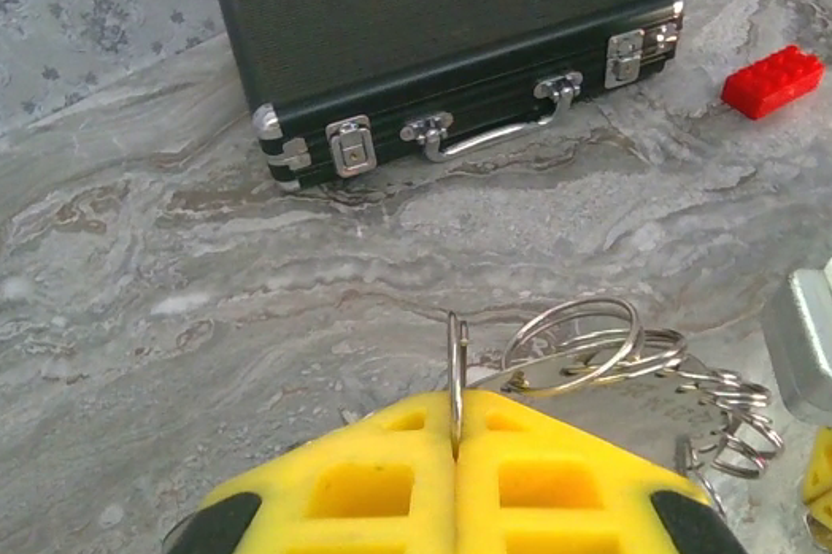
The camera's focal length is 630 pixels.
How far left/right must the TCP travel to sit in line with the red block? No need to be exact.
=> Right: 23 centimeters
how much distance between gripper fingers and the black case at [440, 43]
No need to be exact.
=> Around 33 centimeters
Robot self-check: advance 20 centimeters in gripper direction; still short of the red block? Answer yes or no.
=> Yes
